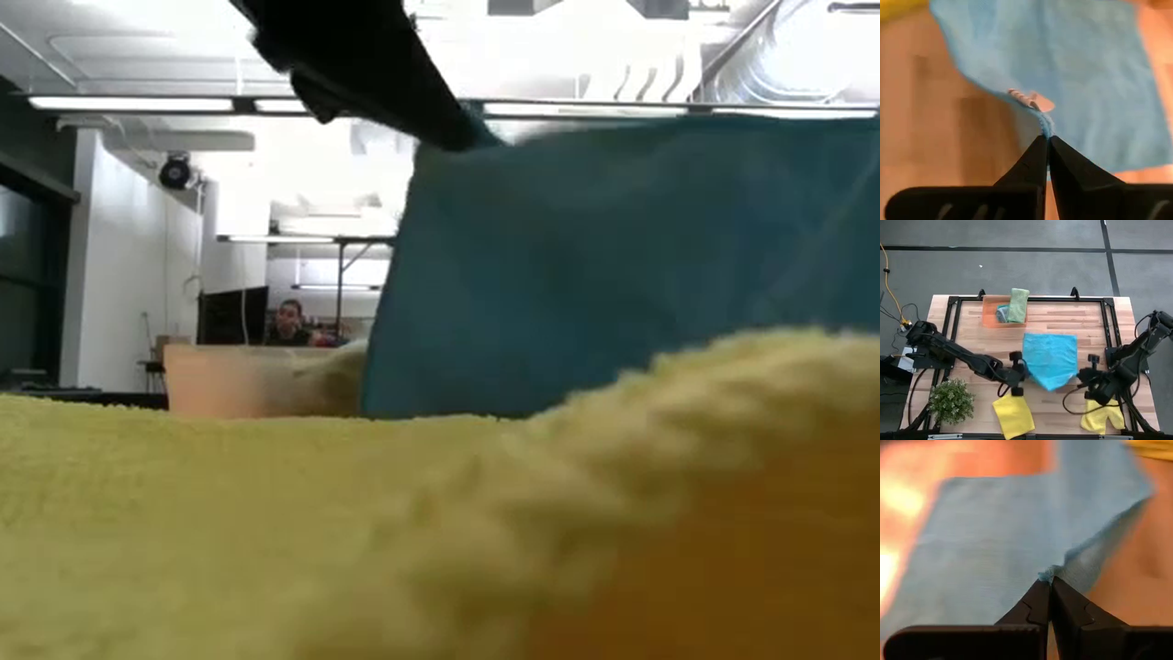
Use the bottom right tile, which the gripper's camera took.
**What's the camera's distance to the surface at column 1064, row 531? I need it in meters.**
About 0.282 meters

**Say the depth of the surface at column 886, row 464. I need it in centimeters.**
About 45.9 centimeters

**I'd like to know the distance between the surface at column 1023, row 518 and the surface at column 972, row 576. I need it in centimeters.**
About 11.6 centimeters

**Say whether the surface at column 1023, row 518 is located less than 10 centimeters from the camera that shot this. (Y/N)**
N

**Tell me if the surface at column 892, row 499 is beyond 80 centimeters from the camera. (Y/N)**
N

